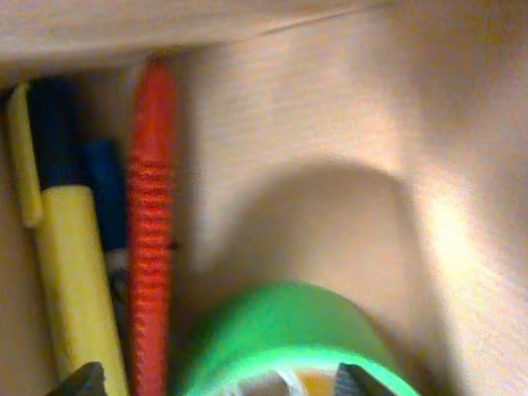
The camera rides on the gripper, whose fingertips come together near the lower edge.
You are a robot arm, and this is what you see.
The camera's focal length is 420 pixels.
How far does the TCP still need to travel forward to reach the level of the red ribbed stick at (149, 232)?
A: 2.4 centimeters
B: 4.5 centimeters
B
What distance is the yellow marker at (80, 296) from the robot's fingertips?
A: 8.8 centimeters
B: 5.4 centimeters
B
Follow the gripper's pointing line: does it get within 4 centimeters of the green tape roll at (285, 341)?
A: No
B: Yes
B
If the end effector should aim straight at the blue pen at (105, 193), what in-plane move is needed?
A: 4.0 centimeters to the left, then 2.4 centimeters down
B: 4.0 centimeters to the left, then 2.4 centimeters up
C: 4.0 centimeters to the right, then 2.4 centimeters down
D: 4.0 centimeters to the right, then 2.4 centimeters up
B
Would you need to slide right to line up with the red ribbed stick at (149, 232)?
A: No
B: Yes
A
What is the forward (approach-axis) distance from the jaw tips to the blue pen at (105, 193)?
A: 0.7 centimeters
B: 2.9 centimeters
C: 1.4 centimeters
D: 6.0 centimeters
D
